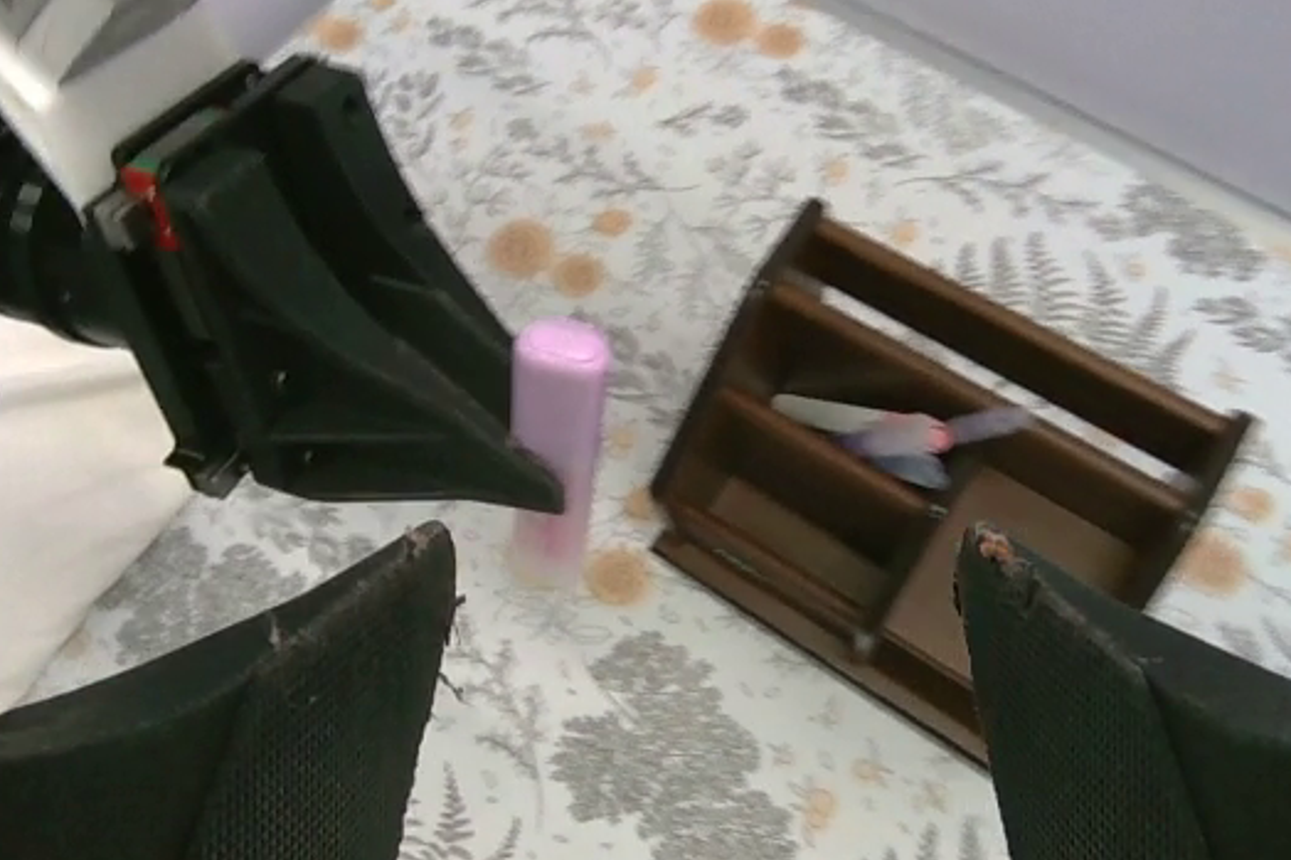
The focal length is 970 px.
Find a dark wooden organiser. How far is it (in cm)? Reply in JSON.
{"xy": [824, 545], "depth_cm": 46.1}
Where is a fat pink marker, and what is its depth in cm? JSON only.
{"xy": [560, 353], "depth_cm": 23.0}
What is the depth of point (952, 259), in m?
0.532
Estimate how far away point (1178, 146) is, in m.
0.556
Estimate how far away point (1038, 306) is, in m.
0.516
